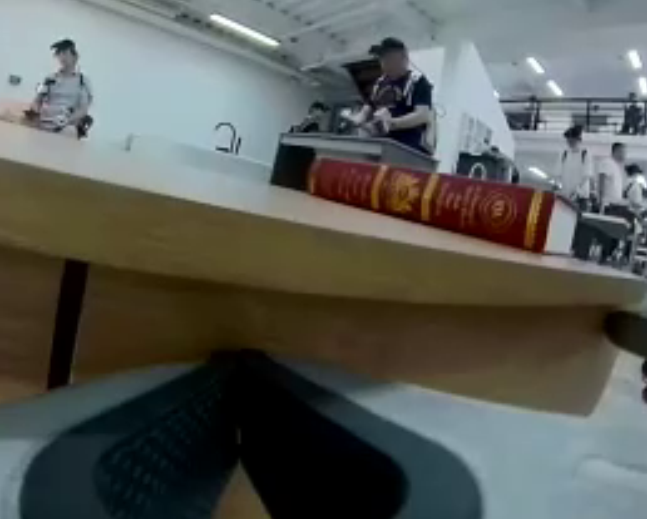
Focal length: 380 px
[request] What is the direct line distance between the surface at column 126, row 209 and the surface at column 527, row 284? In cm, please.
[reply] Around 12.9 cm.
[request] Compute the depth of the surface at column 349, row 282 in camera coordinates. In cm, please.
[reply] Around 8.9 cm.
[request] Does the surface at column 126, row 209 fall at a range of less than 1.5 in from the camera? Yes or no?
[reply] No.
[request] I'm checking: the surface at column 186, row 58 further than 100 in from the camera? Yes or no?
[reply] Yes.
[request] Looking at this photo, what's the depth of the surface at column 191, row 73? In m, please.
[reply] Around 4.574 m.
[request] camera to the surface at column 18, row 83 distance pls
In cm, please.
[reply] Around 345.2 cm.
